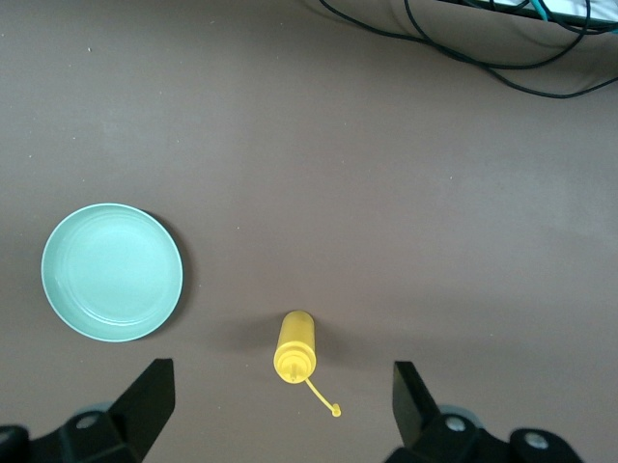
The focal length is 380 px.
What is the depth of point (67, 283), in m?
0.54
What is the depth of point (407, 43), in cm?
52.6
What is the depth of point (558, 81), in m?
0.53
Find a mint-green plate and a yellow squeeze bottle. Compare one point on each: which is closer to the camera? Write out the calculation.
Mint-green plate: at (110, 265), depth ~ 54.0 cm
Yellow squeeze bottle: at (294, 361), depth ~ 41.0 cm
Compare the depths: 41.0 < 54.0
Answer: yellow squeeze bottle
